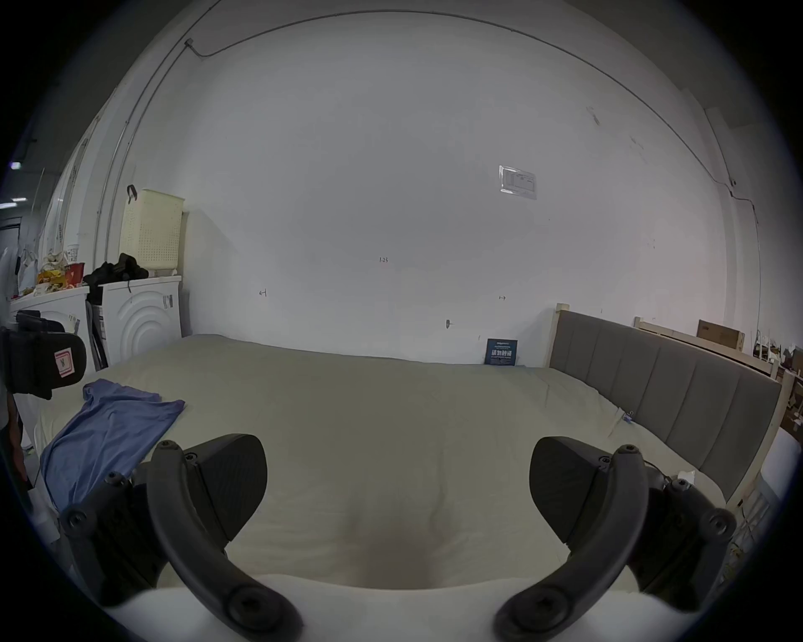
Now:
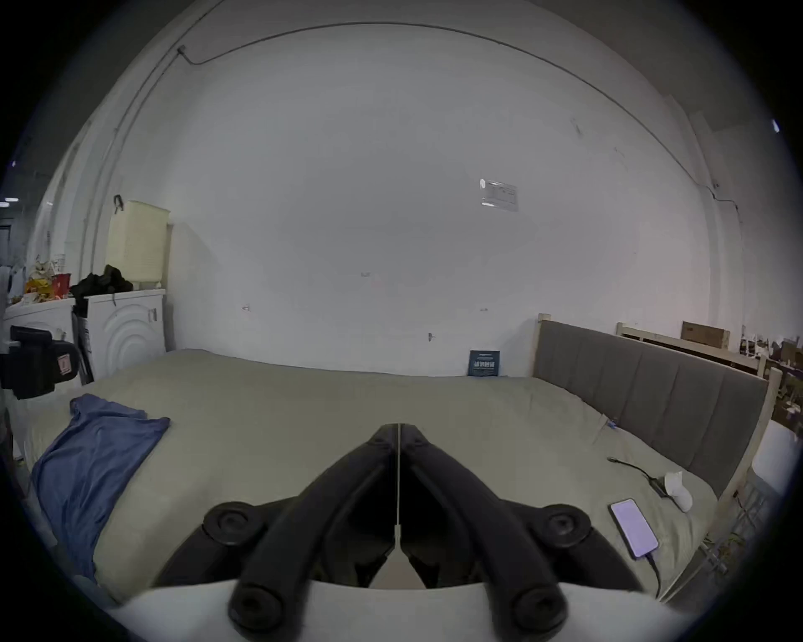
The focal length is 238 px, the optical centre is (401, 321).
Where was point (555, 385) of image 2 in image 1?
[571, 377]
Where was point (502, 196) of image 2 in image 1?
[520, 183]
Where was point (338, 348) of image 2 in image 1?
[355, 334]
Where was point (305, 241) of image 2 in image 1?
[322, 226]
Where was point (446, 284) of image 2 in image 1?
[465, 271]
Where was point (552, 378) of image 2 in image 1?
[569, 370]
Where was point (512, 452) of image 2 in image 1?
[529, 442]
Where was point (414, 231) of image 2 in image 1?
[432, 217]
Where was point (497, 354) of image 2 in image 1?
[515, 343]
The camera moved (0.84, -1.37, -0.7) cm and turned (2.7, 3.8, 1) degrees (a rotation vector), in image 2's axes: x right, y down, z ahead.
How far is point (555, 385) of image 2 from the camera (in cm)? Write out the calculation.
Same point in image 1: (571, 377)
Lens distortion: too large to triangulate
Depth ≈ 91.3 cm
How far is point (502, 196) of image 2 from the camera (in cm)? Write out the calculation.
Same point in image 1: (520, 183)
Lens distortion: too large to triangulate
Depth ≈ 111.7 cm
